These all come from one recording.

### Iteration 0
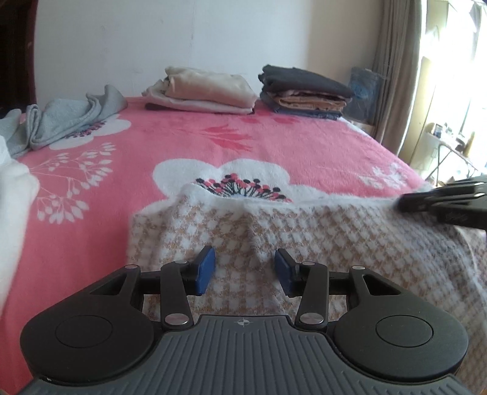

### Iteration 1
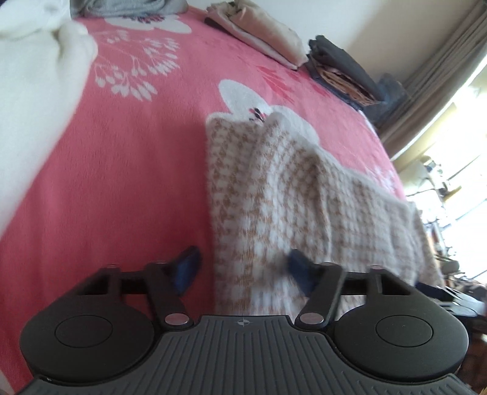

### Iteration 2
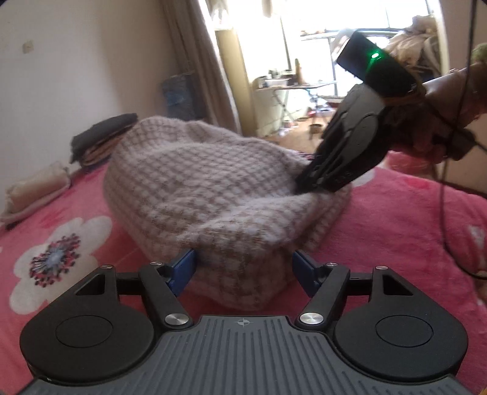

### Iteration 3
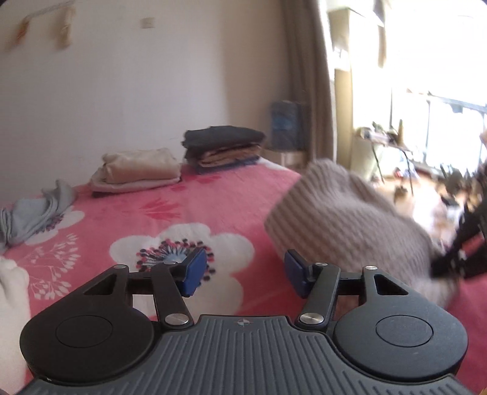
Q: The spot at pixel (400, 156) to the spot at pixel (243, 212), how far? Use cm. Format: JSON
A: {"result_cm": 263.1}
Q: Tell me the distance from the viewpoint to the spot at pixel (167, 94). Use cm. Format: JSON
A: {"result_cm": 137.0}
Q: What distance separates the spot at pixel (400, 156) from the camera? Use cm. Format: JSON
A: {"result_cm": 223.9}
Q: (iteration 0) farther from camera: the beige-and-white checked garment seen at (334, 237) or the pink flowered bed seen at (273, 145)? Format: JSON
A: {"result": "pink flowered bed"}
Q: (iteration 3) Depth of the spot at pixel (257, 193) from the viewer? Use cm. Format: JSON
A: {"result_cm": 56.8}
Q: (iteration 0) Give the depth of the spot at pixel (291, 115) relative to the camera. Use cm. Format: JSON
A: {"result_cm": 61.6}
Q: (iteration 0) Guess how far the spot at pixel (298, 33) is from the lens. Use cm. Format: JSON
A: {"result_cm": 120.4}
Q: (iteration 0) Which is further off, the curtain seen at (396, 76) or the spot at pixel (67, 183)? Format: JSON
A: {"result": "curtain seen at (396, 76)"}
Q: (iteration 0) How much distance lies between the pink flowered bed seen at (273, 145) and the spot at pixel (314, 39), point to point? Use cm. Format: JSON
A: {"result_cm": 136.8}
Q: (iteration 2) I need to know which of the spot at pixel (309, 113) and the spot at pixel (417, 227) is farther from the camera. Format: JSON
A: {"result": "spot at pixel (309, 113)"}
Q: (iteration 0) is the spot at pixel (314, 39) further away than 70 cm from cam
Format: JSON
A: {"result": true}
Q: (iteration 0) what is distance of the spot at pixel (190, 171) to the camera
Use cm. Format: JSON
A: {"result_cm": 30.1}
